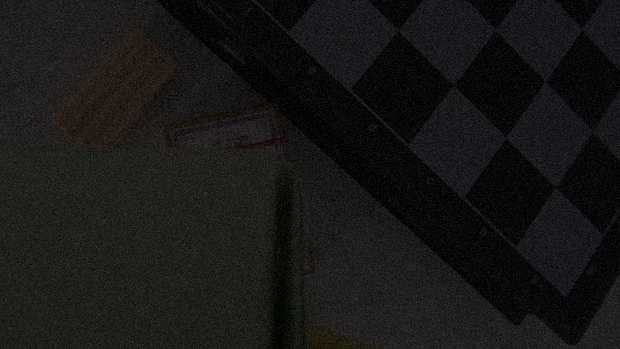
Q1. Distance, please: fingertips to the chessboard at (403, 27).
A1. roughly 19.0 cm

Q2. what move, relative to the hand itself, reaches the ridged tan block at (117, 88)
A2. left by 7.0 cm / up by 0.3 cm / forward by 15.4 cm

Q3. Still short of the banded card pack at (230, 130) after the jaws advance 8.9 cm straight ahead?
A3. yes

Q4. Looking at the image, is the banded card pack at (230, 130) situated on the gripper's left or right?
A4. left

